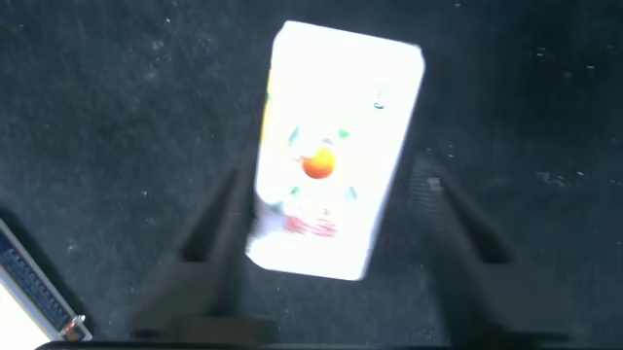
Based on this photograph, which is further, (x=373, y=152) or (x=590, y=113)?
(x=590, y=113)

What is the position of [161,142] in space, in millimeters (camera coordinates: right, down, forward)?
(-62, -15, 132)

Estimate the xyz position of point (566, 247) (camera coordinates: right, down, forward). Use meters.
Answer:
(0.119, 0.032, 0.145)

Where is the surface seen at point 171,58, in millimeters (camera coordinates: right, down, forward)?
(-51, -44, 117)

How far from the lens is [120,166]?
138mm

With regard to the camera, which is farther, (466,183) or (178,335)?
(466,183)

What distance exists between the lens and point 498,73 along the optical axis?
114 millimetres

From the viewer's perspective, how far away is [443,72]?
0.115 metres

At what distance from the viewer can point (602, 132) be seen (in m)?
0.121

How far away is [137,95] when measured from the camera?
12.3 cm

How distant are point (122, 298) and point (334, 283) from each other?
11.8 centimetres

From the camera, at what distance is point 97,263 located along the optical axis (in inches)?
6.43

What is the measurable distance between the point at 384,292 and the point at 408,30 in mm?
122

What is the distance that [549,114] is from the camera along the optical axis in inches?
4.70

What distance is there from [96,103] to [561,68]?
0.578 feet

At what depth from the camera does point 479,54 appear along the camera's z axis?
4.40 inches

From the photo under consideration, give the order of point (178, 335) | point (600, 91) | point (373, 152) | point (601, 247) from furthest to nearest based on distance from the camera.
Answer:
point (601, 247), point (600, 91), point (373, 152), point (178, 335)

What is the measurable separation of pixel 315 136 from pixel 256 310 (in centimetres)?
12.2

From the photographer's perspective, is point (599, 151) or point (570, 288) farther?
point (570, 288)

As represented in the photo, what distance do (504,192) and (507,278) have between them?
2.58 inches

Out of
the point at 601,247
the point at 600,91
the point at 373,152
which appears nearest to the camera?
the point at 373,152

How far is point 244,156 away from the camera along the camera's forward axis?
0.132 metres

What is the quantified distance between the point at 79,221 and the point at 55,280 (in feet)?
0.159
